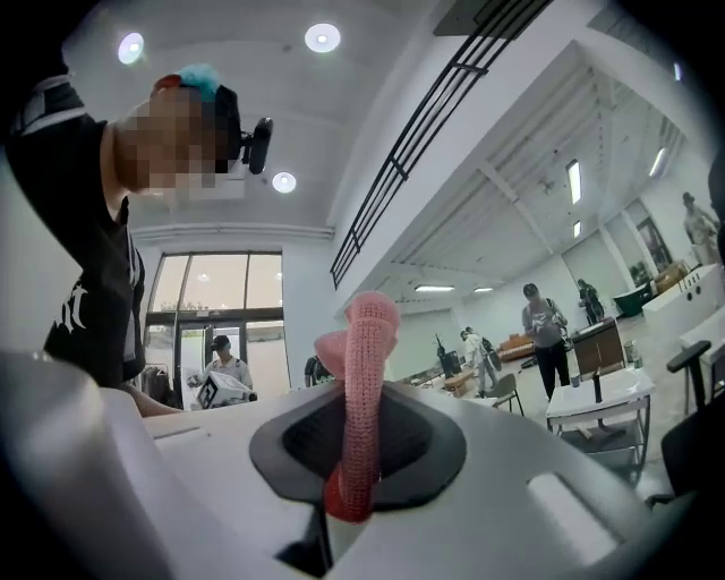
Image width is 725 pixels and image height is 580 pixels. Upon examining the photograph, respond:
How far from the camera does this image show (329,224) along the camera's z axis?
15.542 feet

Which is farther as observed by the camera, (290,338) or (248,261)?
(248,261)

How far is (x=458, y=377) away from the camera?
3922 mm

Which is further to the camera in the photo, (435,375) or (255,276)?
(435,375)

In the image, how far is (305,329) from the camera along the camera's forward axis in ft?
12.42

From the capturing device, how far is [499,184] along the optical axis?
1382mm

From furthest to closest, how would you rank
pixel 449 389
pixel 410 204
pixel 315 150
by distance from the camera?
pixel 449 389 > pixel 315 150 > pixel 410 204

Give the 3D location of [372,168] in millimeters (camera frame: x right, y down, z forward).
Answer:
(189, -2384, 2776)

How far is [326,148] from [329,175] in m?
0.67

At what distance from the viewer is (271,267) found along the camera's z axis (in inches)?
167.10

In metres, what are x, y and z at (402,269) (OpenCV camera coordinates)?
(0.726, -0.462, 2.982)

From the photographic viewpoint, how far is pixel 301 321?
383.0cm

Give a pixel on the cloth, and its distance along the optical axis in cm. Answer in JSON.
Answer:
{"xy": [364, 385], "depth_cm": 8.1}

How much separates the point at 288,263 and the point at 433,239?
11.484 ft

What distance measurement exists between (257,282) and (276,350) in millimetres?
1777

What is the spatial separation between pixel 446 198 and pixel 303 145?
3.45 meters

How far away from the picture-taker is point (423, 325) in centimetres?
533.5

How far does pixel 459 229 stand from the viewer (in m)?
2.36
